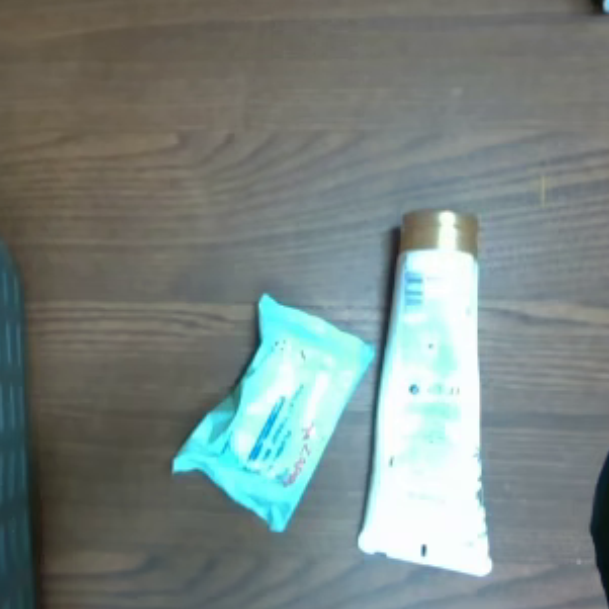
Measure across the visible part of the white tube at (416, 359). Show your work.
Real span: about 21.0 cm
Opposite edges: (410, 216), (425, 563)
Apparent span = sqrt((425 - 410)^2 + (563 - 216)^2) = 347 px
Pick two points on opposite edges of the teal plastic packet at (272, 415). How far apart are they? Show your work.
Real span: about 12.2 cm
Opposite edges: (229, 495), (323, 322)
Apparent span = sqrt((323 - 229)^2 + (495 - 322)^2) = 197 px
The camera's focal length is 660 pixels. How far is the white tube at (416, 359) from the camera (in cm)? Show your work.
Depth = focal length * real span / apparent span = 660 * 21.0 / 347 = 39.9 cm
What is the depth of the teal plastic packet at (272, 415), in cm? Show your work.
Depth = focal length * real span / apparent span = 660 * 12.2 / 197 = 40.9 cm
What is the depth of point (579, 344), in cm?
42.8
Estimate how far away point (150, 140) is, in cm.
47.6
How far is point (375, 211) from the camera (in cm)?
45.5
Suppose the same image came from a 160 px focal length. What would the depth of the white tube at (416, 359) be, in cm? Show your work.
Depth = focal length * real span / apparent span = 160 * 21.0 / 347 = 9.7 cm
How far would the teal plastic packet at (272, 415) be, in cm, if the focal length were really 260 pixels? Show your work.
Depth = focal length * real span / apparent span = 260 * 12.2 / 197 = 16.1 cm
